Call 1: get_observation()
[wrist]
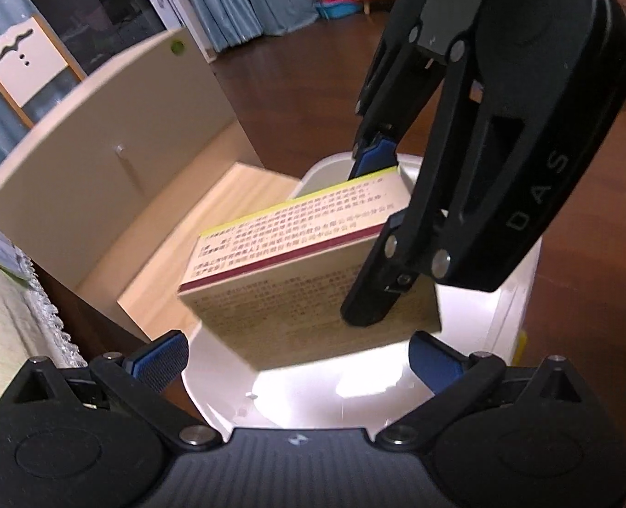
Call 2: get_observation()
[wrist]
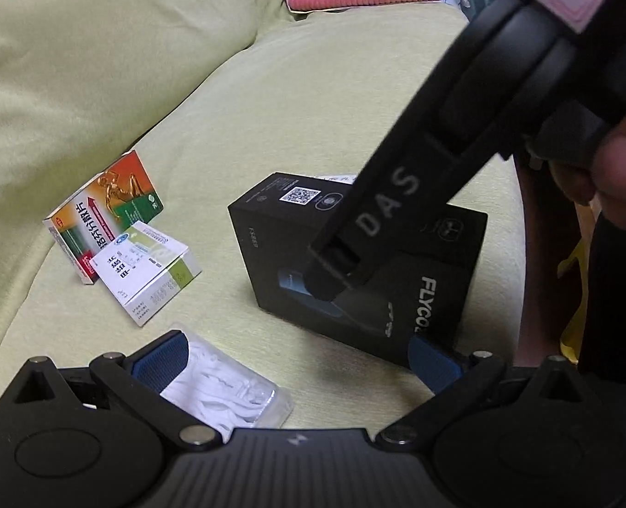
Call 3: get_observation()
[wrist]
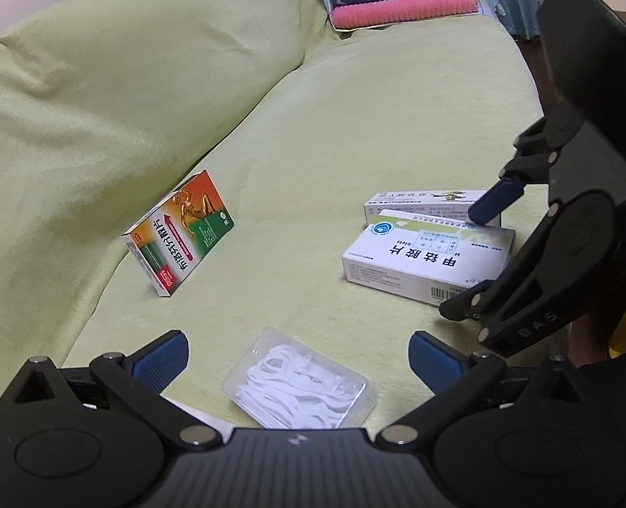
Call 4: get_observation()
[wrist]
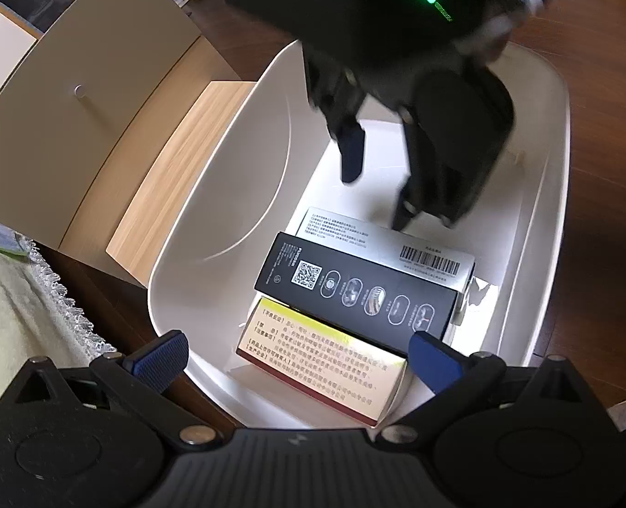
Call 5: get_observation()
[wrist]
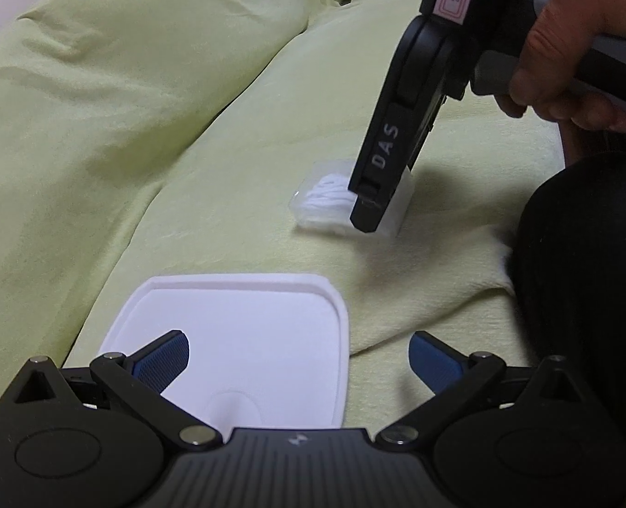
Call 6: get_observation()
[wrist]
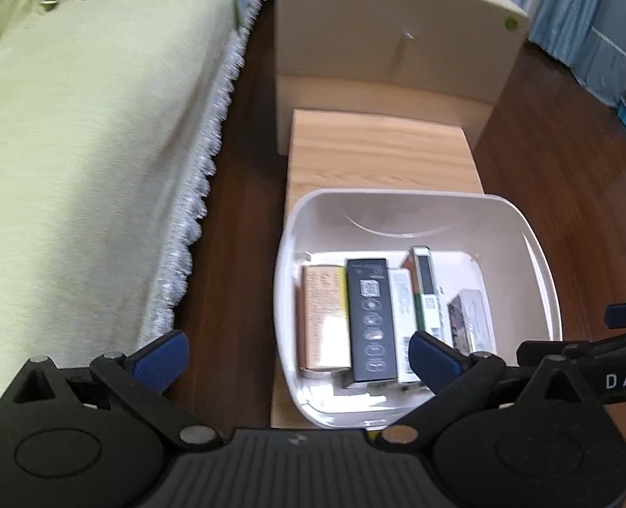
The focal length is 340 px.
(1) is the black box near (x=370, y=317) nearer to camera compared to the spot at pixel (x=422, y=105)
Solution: yep
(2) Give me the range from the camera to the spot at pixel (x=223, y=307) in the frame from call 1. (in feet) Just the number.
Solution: 0.4
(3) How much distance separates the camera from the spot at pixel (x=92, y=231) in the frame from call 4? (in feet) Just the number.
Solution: 1.4
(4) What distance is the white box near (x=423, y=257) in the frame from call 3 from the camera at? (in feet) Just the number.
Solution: 0.7
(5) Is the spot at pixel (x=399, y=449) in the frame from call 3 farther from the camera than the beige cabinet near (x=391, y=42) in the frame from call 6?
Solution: nope
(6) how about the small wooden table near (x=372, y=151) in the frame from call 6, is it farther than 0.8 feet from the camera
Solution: yep
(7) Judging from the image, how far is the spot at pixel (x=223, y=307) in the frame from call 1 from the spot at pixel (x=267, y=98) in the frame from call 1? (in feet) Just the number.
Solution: 4.1
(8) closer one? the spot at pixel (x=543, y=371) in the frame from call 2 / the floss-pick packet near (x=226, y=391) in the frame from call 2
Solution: spot at pixel (x=543, y=371) in the frame from call 2
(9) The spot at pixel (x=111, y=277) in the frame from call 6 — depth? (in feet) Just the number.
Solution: 0.9
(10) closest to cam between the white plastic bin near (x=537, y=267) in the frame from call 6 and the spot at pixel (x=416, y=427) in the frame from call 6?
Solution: spot at pixel (x=416, y=427) in the frame from call 6
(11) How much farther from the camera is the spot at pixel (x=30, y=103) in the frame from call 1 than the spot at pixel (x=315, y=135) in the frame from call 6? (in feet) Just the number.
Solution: 1.7
